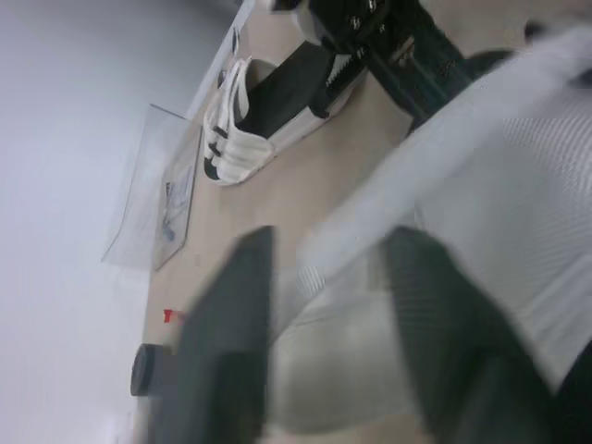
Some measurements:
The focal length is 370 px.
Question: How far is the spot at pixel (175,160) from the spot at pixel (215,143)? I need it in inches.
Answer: 14.5 inches

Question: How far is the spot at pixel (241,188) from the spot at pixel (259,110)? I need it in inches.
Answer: 4.5 inches

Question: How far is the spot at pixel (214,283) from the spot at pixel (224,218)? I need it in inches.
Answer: 15.9 inches

